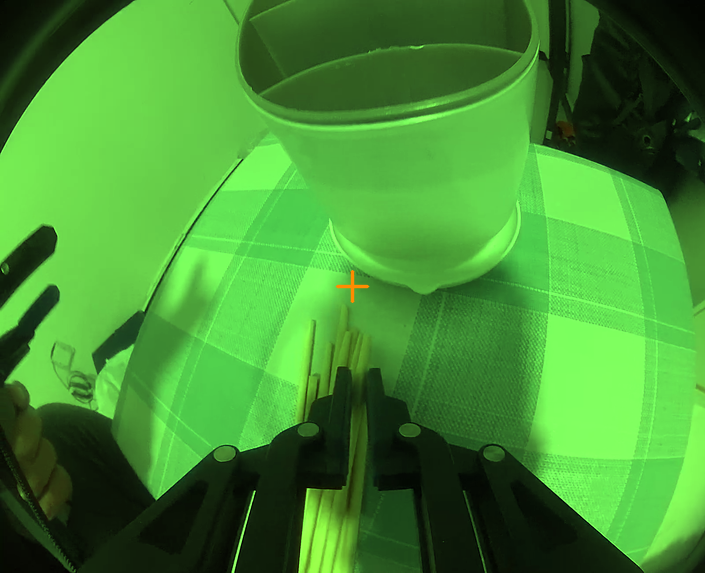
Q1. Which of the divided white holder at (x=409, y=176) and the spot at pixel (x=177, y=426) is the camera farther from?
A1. the spot at pixel (x=177, y=426)

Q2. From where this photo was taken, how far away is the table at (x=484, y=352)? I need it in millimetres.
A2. 122 millimetres

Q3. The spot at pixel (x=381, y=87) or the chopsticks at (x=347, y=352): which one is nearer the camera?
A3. the spot at pixel (x=381, y=87)

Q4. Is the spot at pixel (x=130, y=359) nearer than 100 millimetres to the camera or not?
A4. no

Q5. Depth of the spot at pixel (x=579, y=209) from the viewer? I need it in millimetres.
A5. 134 millimetres

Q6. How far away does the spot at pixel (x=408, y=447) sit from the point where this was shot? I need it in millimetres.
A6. 72 millimetres

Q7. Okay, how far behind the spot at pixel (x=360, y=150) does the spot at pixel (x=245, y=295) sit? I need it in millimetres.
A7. 109 millimetres

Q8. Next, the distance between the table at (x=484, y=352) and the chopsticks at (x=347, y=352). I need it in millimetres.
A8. 69 millimetres

